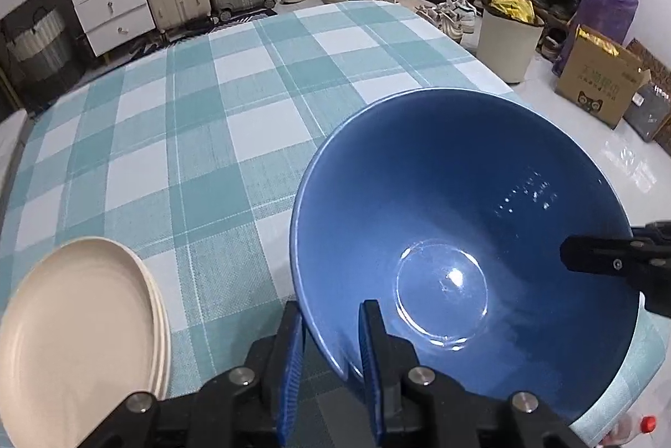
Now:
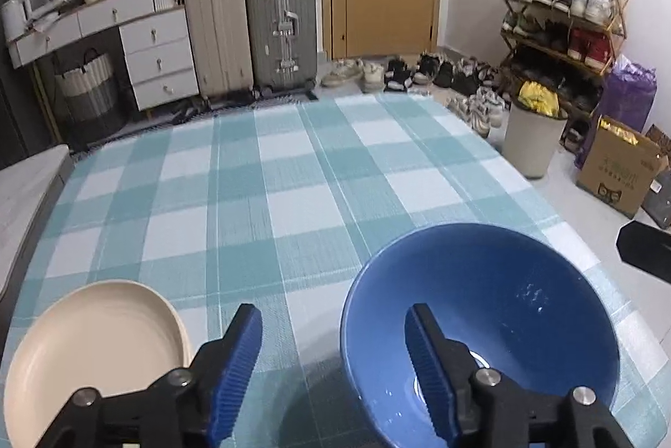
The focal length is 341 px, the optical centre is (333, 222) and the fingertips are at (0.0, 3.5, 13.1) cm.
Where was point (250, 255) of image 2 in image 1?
[215, 186]
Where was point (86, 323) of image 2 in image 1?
[59, 291]
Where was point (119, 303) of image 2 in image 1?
[88, 263]
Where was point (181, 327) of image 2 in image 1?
[147, 277]
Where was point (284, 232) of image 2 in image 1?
[248, 156]
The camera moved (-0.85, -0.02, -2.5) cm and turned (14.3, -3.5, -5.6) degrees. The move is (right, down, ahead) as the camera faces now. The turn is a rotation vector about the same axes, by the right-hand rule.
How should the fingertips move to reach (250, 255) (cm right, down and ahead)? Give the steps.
Same point in image 1: (215, 186)
Lens distortion: too large to triangulate
Estimated depth ≈ 33.6 cm
Right of the camera = (x - centre x) × depth / focal length = (250 - 333) × 33.6 / 341 = -8.2 cm
Down from the camera = (y - centre y) × depth / focal length = (255 - 222) × 33.6 / 341 = 3.3 cm
From the fingertips = (right, down, depth) - fingertips = (-8.2, 3.3, 33.6) - (0.0, 3.5, 13.1) = (-8.2, -0.2, 20.5) cm
Between the fingers? no
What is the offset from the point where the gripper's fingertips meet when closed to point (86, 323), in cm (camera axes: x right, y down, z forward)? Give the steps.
Same point in image 1: (59, 291)
Lens distortion: too large to triangulate
Estimated depth ≈ 25.0 cm
Right of the camera ≈ -23.4 cm
Down from the camera ≈ 9.5 cm
From the fingertips = (right, down, depth) - fingertips = (-23.4, 9.5, 25.0) - (0.0, 3.5, 13.1) = (-23.4, 6.0, 11.9) cm
Between the fingers? no
